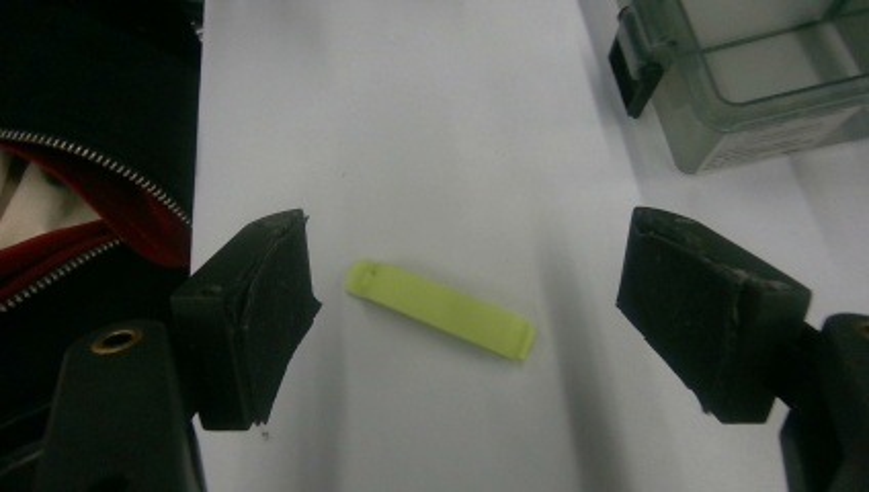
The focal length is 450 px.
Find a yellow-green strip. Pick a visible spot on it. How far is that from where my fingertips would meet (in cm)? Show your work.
Where the fingertips would meet: at (469, 271), depth ≈ 11.2 cm
Yellow-green strip: at (415, 296), depth ≈ 14.2 cm
Ahead = object depth − fingertip depth = 14.2 − 11.2 = 3.0 cm
Right of the fingertips ≈ -1.5 cm
Down from the fingertips ≈ 1.0 cm
Distance = √(ahead² + right² + down²) = √(3.0² + (-1.5)² + 1.0²) = 3.5 cm
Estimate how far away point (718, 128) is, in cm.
11.8
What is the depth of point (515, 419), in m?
0.14
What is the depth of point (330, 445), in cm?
14.4
